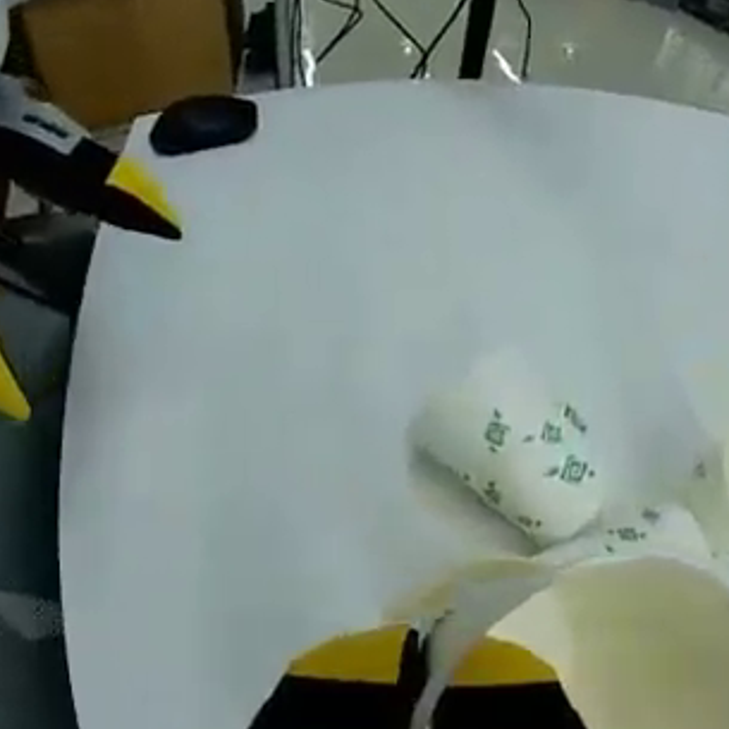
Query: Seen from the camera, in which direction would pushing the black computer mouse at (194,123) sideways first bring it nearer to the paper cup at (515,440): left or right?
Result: right
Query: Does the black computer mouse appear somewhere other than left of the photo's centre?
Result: no
